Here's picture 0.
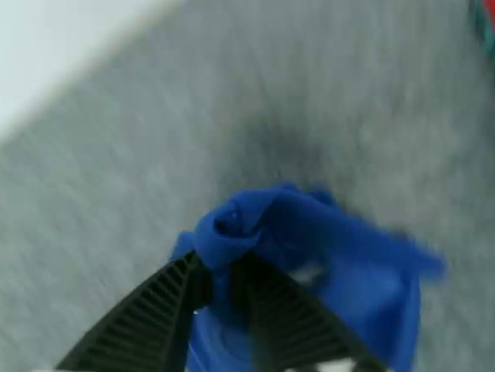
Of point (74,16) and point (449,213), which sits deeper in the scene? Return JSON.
{"result": "point (74,16)"}
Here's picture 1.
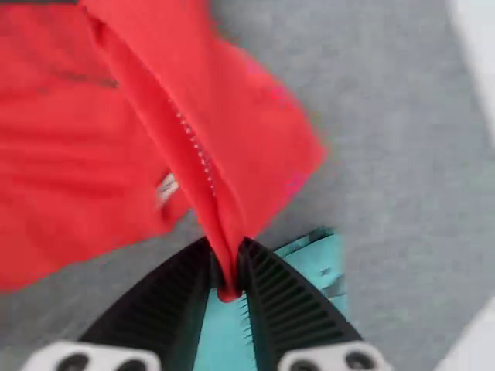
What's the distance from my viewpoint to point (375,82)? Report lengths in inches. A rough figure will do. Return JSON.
{"result_in": 13}
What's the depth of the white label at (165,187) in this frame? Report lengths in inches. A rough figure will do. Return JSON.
{"result_in": 9}
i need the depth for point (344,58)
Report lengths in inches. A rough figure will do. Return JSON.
{"result_in": 12}
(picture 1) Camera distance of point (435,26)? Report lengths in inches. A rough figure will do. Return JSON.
{"result_in": 14}
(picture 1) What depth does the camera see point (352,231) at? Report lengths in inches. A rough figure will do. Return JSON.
{"result_in": 14}
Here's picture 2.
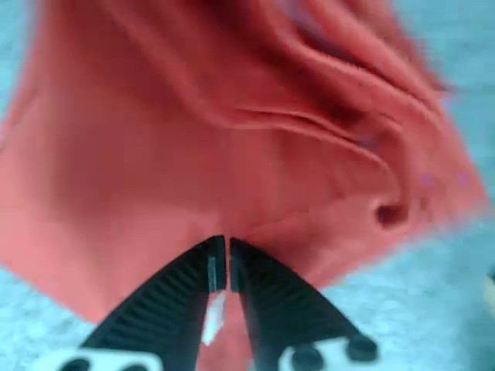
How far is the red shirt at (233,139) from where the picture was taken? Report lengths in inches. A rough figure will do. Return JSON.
{"result_in": 5}
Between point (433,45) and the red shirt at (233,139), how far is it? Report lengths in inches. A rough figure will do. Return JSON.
{"result_in": 3}
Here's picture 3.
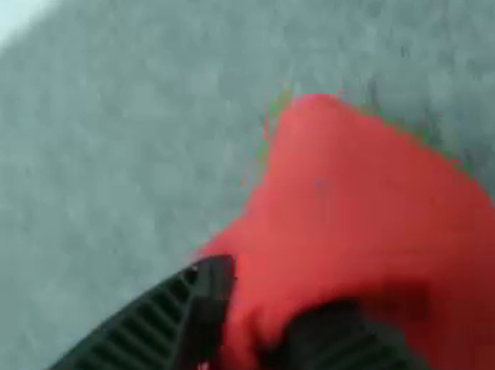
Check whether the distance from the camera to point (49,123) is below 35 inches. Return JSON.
{"result": true}
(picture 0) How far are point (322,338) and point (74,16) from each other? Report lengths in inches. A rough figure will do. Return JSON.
{"result_in": 15}
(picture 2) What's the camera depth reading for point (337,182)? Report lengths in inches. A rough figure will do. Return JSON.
{"result_in": 6}
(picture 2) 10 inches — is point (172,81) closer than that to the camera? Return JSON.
{"result": true}
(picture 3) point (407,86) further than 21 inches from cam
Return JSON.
{"result": false}
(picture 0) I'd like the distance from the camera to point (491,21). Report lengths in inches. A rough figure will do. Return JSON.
{"result_in": 13}
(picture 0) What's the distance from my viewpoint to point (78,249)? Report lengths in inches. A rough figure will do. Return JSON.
{"result_in": 14}
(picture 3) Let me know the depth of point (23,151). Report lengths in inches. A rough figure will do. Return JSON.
{"result_in": 16}
